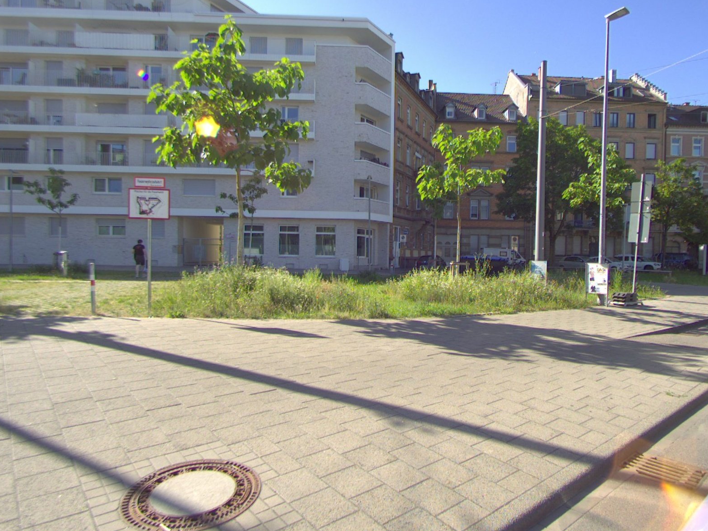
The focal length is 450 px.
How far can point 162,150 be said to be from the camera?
10.2 m

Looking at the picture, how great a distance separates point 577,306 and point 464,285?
10.4 ft

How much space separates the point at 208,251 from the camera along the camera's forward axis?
41.8 metres

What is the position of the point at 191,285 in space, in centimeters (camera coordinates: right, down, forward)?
(-405, 48, 1137)

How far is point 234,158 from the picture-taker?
33.0 feet

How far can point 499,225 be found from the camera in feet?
161

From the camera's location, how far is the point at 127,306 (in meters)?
9.75

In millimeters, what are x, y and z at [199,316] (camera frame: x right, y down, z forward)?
(-2925, 931, 8648)

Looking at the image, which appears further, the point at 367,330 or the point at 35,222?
the point at 35,222

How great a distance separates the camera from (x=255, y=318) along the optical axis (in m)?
8.65

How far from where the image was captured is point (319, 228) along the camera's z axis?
35.0 m

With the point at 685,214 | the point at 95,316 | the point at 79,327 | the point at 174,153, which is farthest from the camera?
the point at 685,214

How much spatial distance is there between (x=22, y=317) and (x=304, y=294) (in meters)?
5.23

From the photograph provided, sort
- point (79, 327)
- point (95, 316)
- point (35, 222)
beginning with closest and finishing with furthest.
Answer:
point (79, 327)
point (95, 316)
point (35, 222)

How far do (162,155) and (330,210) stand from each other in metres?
23.1

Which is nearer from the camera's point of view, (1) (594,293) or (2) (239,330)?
(2) (239,330)

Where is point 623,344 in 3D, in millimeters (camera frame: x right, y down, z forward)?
(4478, 1261, 7262)

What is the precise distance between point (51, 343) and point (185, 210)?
29.7m

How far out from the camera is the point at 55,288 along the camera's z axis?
46.3 ft

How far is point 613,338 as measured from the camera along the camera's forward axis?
7.91 meters

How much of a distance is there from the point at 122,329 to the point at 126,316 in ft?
5.29

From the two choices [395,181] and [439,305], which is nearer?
[439,305]

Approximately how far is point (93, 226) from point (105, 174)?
4004 mm
